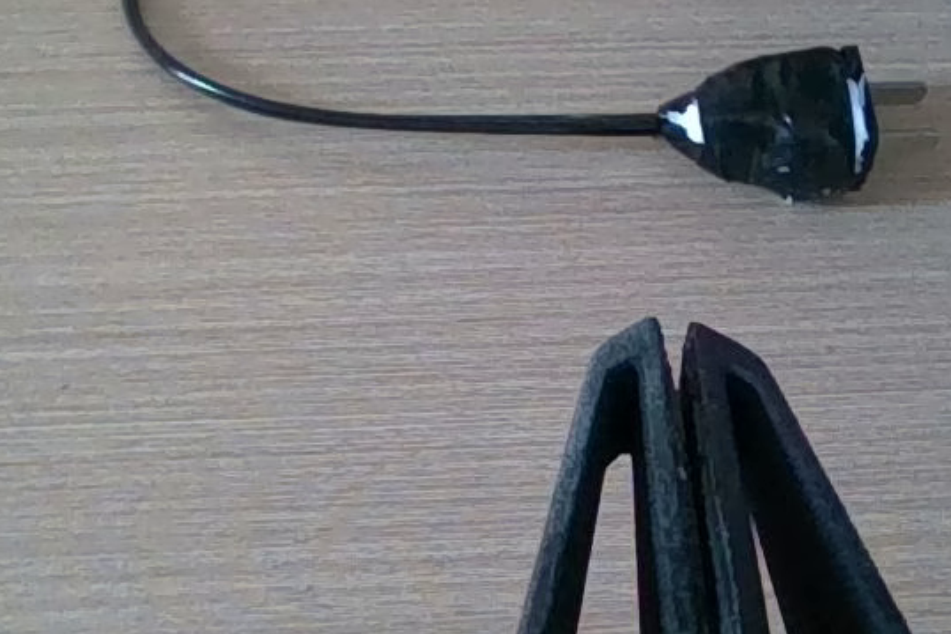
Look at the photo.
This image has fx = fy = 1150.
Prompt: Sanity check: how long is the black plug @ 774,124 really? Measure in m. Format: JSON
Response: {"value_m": 0.046}

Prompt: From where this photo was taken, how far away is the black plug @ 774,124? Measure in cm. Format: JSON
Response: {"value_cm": 25.5}

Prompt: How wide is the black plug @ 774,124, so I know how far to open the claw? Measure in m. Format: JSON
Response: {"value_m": 0.031}

